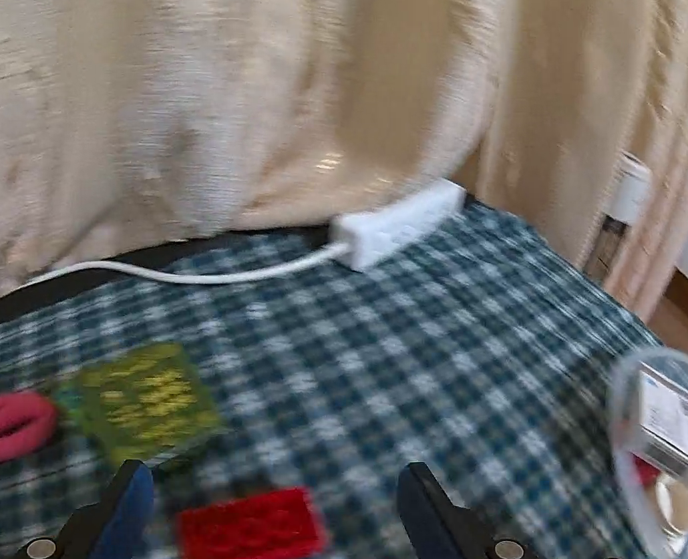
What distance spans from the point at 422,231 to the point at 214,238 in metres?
0.212

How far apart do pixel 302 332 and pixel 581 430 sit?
8.74 inches

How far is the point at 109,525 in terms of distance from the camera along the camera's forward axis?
0.067 metres

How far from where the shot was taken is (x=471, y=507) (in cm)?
19.9

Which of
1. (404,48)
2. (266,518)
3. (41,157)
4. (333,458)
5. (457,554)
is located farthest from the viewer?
(404,48)

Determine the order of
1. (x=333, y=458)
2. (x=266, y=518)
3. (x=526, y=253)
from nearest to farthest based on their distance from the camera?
(x=266, y=518) → (x=333, y=458) → (x=526, y=253)

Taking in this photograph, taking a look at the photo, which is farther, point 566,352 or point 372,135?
point 372,135

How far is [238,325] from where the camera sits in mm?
302

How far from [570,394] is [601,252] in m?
0.492

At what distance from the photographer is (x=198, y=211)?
0.336 meters

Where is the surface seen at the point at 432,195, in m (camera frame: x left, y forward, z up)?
(-0.095, 0.426, 0.091)

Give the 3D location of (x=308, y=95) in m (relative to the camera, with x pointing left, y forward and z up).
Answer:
(0.029, 0.385, 0.187)

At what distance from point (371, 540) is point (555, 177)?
528mm

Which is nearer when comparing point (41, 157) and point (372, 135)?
point (41, 157)

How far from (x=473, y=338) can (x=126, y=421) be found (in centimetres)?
25.5

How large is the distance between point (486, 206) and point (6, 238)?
511 mm

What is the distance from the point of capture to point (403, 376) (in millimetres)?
277

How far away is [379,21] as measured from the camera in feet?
1.119

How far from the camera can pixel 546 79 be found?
462 mm

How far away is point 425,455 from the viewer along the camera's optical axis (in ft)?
0.743

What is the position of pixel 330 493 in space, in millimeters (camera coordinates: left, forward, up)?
(4, 201, -115)

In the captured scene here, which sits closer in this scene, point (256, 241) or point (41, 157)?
point (41, 157)

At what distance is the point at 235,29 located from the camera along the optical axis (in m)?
0.243
